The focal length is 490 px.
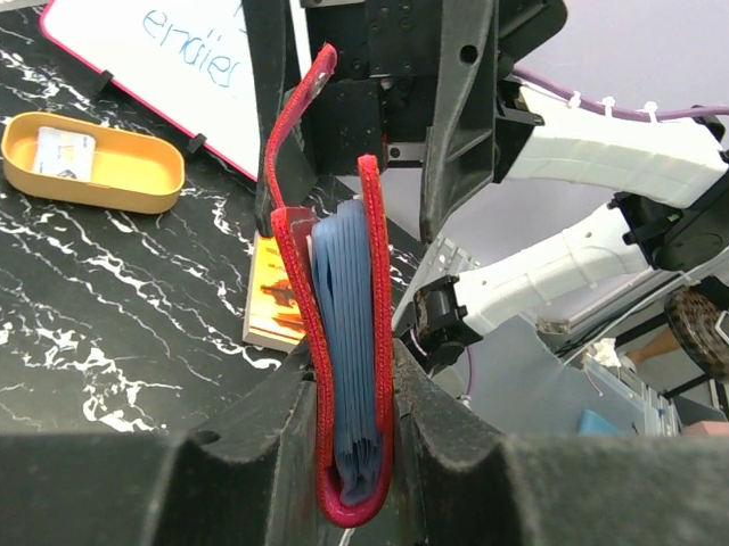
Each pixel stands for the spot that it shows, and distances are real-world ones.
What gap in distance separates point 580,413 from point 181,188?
0.71 m

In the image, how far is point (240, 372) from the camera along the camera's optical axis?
554 mm

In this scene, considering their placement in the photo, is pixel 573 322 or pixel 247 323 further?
pixel 573 322

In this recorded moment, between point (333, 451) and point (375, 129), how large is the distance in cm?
18.7

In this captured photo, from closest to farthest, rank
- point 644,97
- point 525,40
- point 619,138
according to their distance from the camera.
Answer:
1. point 525,40
2. point 619,138
3. point 644,97

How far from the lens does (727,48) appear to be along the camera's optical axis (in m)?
0.58

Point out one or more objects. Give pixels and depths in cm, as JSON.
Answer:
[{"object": "orange tray", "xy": [156, 188], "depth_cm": 63.2}]

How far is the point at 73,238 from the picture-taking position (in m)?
0.55

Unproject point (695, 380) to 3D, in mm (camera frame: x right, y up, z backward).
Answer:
(1133, -368, -1668)

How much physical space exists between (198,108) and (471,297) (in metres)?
0.46

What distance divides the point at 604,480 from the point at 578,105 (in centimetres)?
41.5

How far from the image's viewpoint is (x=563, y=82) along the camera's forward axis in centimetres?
67.0

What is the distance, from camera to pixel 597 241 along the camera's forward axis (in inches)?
19.57

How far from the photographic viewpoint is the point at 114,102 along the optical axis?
0.70 meters

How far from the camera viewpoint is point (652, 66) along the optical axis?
622 mm

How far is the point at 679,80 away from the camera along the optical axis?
0.62 metres

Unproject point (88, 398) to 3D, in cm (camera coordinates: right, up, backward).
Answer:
(-26.1, -11.9, -46.0)

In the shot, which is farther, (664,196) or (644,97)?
(644,97)
